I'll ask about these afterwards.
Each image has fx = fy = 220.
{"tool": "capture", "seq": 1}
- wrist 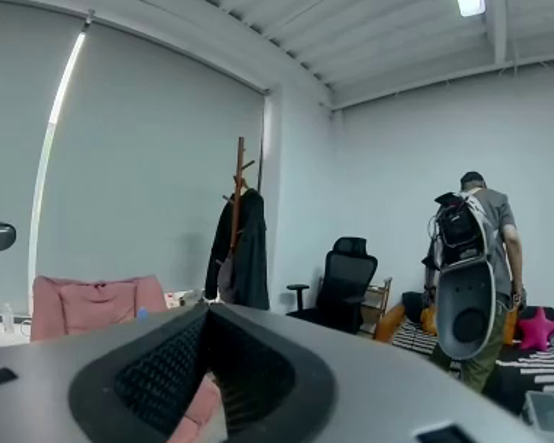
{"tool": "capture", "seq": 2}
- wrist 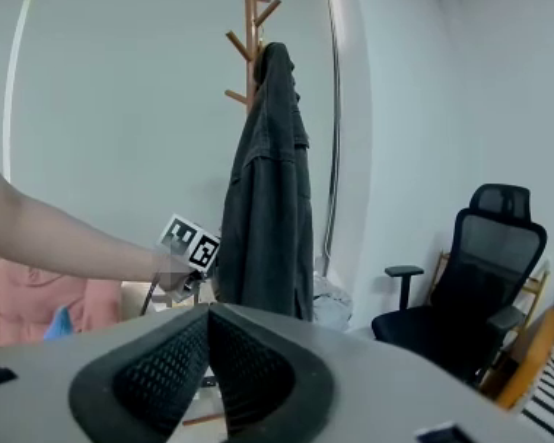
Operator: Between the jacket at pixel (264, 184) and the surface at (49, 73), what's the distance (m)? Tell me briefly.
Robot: Estimated: 1.25 m.
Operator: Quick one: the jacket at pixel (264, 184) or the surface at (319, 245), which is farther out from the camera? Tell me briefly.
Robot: The surface at (319, 245) lies farther out.
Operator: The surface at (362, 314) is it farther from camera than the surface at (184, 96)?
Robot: Yes
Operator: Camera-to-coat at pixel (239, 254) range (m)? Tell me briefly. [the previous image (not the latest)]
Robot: I'd say 1.12 m.
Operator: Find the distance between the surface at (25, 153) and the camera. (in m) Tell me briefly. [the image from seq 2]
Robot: 0.59 m or so.
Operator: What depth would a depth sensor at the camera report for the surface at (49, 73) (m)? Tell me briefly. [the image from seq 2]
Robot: I'd say 0.55 m.
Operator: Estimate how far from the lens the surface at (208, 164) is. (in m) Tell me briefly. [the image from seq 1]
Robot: Depth: 1.75 m.
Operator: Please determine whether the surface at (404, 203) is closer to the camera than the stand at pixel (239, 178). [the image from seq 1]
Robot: No
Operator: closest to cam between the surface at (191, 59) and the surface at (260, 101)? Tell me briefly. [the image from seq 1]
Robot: Closer: the surface at (191, 59)
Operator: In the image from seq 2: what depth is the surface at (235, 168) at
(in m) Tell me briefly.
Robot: Roughly 0.35 m from the viewpoint.
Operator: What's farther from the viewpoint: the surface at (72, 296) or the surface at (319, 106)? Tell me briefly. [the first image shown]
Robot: The surface at (319, 106), by depth.
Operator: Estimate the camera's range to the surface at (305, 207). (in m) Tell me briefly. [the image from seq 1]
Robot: It's roughly 2.43 m from the lens.
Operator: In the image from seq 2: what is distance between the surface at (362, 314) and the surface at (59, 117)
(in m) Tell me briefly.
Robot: About 2.05 m.
